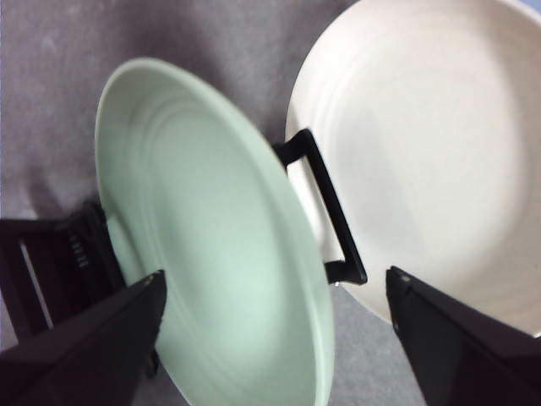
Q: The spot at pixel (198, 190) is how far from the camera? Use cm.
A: 20.0 cm
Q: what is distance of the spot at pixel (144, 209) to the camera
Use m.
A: 0.247 m
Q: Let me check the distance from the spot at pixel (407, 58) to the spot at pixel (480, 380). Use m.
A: 0.189 m
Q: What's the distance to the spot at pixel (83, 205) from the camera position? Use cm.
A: 29.5 cm
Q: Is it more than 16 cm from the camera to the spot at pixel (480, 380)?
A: No
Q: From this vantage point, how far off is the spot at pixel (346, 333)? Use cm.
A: 31.8 cm
